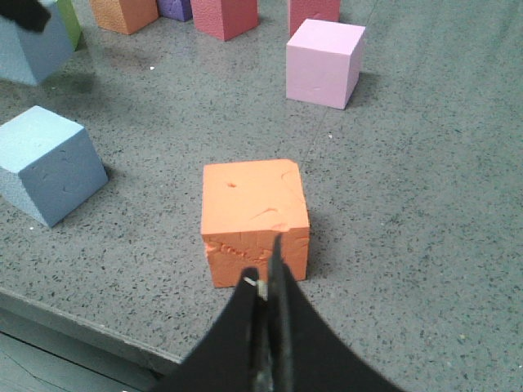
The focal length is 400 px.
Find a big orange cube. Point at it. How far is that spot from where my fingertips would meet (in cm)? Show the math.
Where the fingertips would meet: pixel (269, 297), depth ≈ 11.7 cm
Big orange cube: pixel (253, 202), depth ≈ 24.4 cm
Forward = object depth − fingertip depth = 24.4 − 11.7 = 12.7 cm
Right of the fingertips ≈ -0.6 cm
Down from the fingertips ≈ -2.3 cm
Straight-line distance = √(forward² + right² + down²) = √(12.7² + (-0.6)² + (-2.3)²) = 12.9 cm
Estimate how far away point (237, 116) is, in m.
0.406
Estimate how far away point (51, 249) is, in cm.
29.8
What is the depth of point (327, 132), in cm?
38.2
